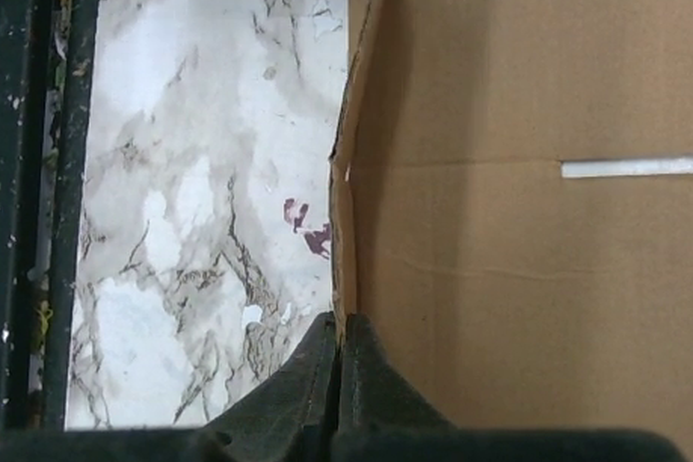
Distance from the claw tips to the cardboard at [624, 20] is estimated at 106 millimeters.
